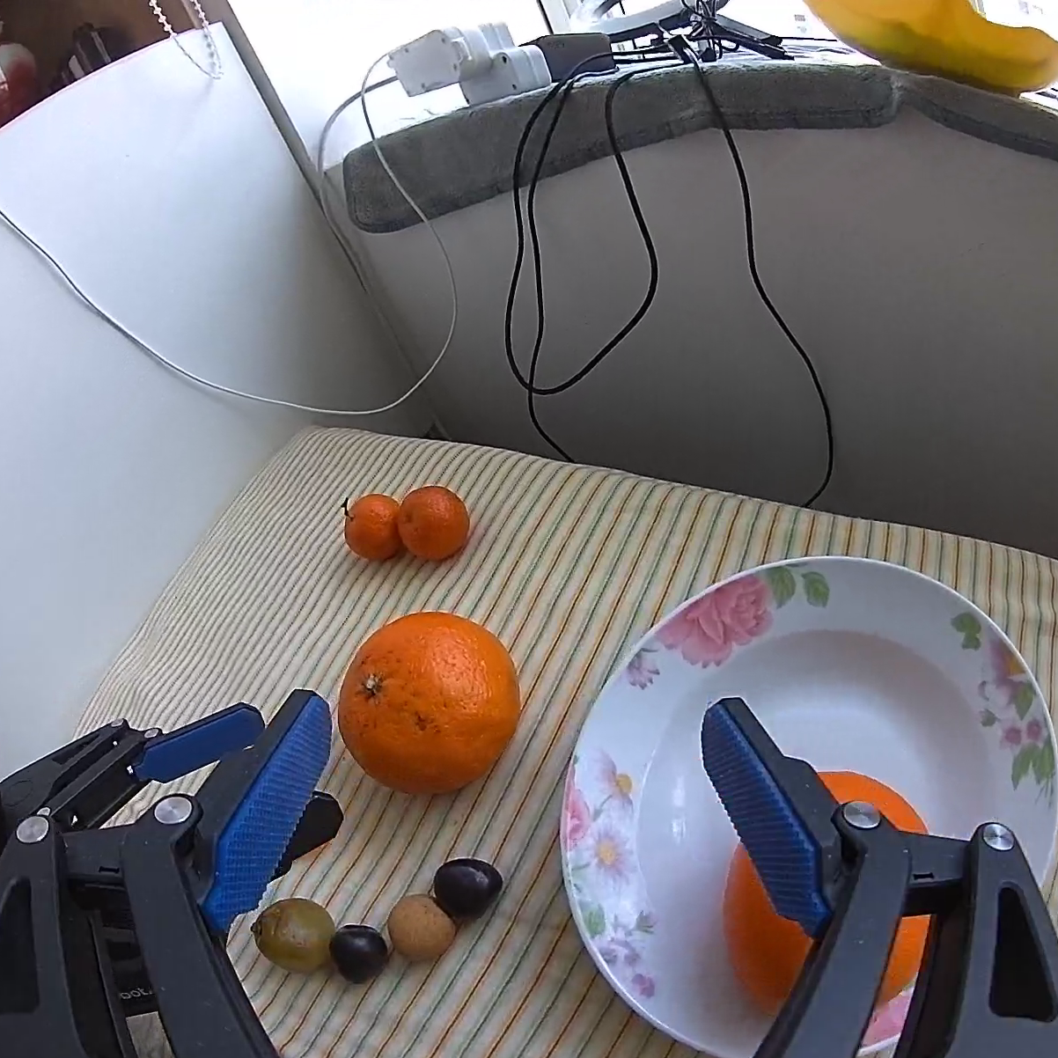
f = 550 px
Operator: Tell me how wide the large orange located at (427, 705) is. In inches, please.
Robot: 2.6 inches
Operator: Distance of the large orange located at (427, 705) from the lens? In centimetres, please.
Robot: 17.9 centimetres
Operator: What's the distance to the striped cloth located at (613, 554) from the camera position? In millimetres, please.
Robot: 258 millimetres
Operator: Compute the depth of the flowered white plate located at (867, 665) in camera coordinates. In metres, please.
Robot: 0.170 metres
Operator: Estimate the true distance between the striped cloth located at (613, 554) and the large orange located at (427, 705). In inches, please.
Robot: 4.8 inches
